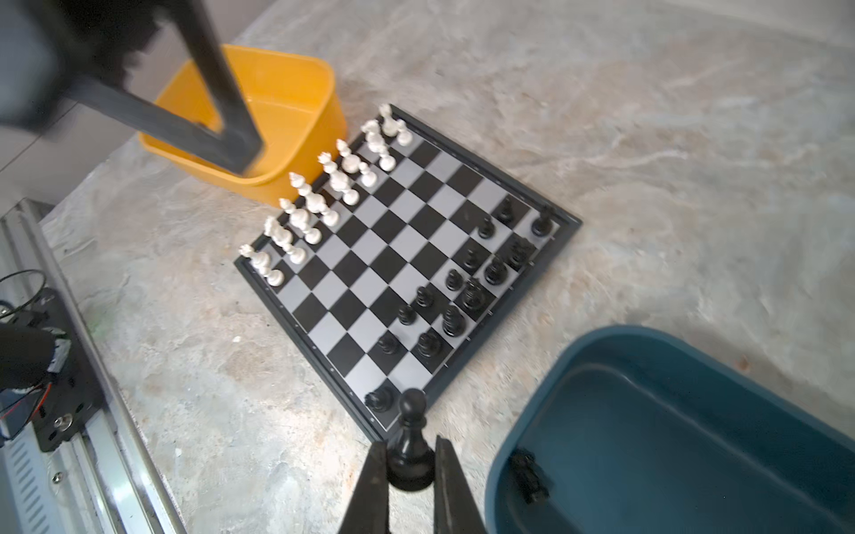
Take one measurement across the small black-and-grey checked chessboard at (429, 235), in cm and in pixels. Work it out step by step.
Actual size: about 24.7 cm
Opposite edges: (307, 358), (496, 168)
Size in the image = sqrt((496 - 307)^2 + (358 - 168)^2) = 268 px
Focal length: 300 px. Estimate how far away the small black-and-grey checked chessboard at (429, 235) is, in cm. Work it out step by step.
Distance = focal length * actual size / size in the image = 300 * 24.7 / 268 = 27.6 cm
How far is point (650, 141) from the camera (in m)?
0.295
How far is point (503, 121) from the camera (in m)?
0.340
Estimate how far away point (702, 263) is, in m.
0.251
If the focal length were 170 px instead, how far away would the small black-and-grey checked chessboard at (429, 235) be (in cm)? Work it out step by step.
Distance = focal length * actual size / size in the image = 170 * 24.7 / 268 = 15.7 cm
